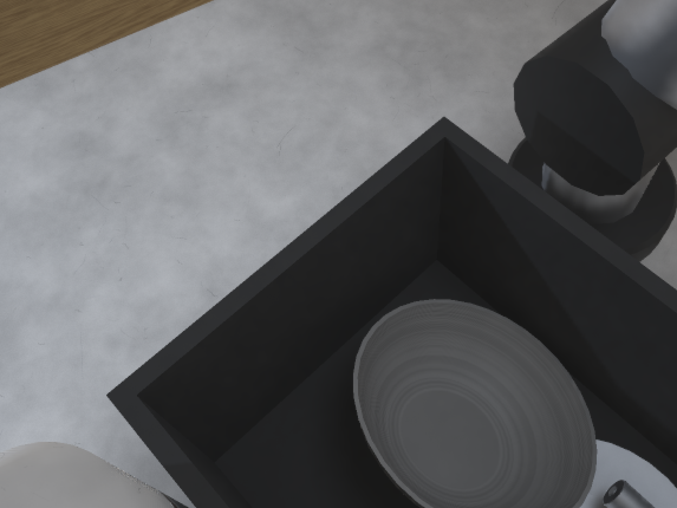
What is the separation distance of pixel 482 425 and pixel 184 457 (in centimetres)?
22.8

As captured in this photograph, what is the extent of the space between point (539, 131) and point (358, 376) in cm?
21.1

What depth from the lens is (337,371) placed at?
1.802 ft

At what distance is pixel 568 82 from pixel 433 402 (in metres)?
0.237

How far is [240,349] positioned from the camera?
16.99 inches

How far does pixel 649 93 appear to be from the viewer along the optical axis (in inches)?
16.01

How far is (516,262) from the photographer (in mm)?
478

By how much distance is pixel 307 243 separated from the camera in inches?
16.26

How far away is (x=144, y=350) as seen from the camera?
57.6 centimetres

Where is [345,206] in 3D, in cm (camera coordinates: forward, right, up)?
(42.3, 0.4, 2.9)

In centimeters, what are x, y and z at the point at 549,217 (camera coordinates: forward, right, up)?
(40.8, 12.5, 2.1)

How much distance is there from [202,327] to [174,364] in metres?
0.024

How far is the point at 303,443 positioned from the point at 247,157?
27.2 centimetres

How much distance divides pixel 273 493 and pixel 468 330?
184mm

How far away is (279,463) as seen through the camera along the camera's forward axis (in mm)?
520

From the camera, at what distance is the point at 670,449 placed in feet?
1.586

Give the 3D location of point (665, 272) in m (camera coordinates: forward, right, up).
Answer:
(0.565, 0.270, -0.015)

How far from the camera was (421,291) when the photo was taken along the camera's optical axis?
0.575m
